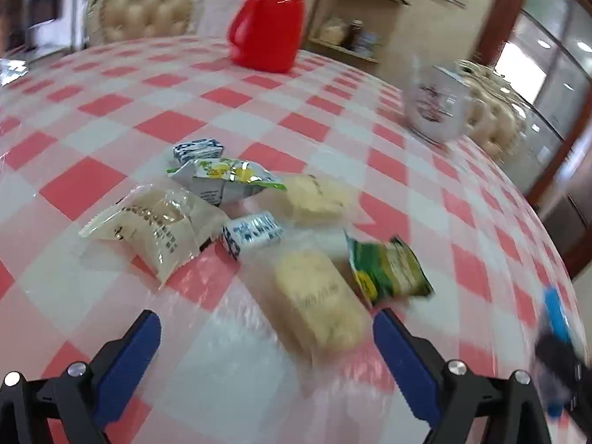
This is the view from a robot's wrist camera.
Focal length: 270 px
<question>Working rightmost-first in the camera view, which should be grasped before the other, the yellow-green packet near (386, 271) or the lemon packet near (219, 180)?</question>
<answer>The yellow-green packet.</answer>
<question>If this photo were rotated 90 degrees counterclockwise, would the yellow-green packet near (386, 271) end up above or below the lemon packet near (219, 180)?</question>
<answer>Above.</answer>
